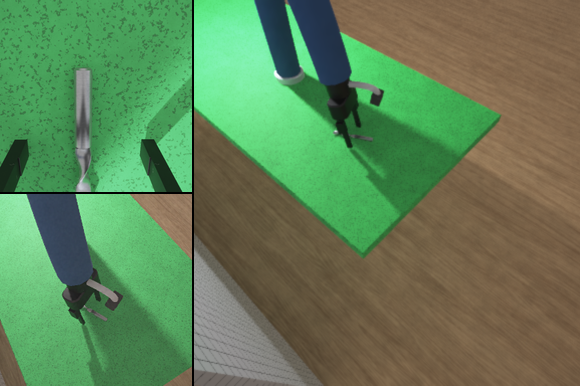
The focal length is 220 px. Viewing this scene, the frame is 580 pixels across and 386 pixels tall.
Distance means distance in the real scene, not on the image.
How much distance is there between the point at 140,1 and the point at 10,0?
2.94 inches

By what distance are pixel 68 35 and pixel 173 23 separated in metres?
0.062

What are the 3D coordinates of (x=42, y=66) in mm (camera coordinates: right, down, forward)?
(-33, -18, 133)

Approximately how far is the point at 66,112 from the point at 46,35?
0.049 m

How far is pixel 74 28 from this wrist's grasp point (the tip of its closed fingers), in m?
0.074

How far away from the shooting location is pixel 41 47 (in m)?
0.130

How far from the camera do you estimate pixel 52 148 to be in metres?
0.145

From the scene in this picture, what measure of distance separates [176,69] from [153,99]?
23 mm

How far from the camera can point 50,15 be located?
12.7 centimetres

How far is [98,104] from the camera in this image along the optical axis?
140 millimetres

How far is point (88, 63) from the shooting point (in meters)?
0.134

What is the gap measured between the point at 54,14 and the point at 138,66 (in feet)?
0.194

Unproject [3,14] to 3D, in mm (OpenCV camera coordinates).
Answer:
(-54, -47, 125)

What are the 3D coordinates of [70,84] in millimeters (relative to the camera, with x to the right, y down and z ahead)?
(-16, -7, 136)

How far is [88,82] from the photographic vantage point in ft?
0.414

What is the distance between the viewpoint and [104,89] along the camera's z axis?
0.452 feet

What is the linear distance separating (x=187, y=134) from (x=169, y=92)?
1.23 inches

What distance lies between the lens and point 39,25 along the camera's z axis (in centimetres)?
12.8

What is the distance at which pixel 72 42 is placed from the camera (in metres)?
0.131
